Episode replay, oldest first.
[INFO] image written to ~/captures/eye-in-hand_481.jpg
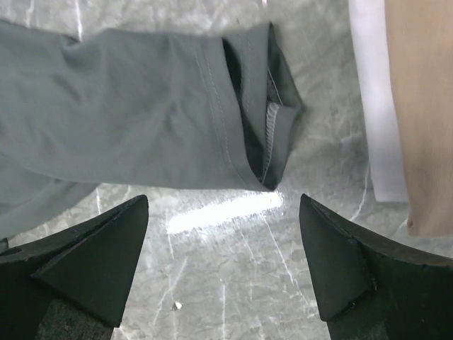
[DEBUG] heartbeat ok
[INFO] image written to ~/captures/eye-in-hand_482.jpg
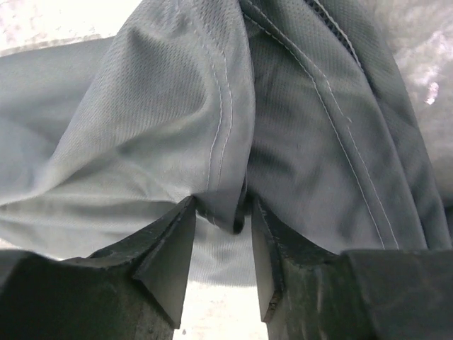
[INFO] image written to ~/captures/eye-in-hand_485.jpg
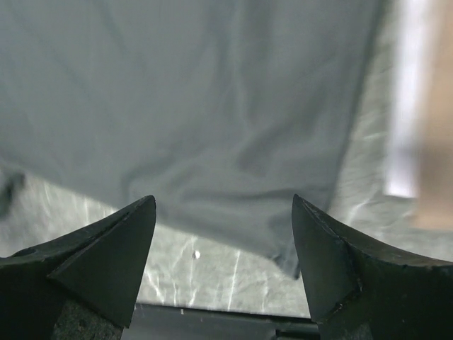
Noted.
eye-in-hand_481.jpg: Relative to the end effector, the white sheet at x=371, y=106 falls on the right.
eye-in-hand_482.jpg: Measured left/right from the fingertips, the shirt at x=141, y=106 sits 35 millimeters to the left.
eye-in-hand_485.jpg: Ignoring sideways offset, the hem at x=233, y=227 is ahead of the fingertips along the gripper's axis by 53 millimeters.
